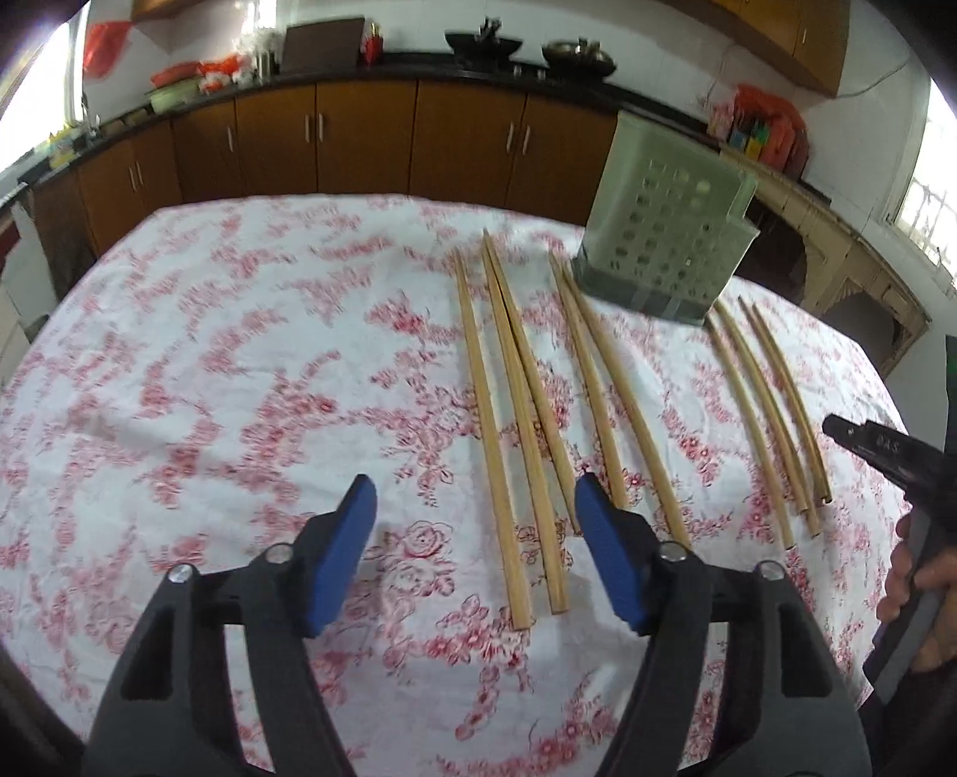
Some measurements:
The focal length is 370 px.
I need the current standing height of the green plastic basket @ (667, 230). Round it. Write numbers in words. thirteen centimetres
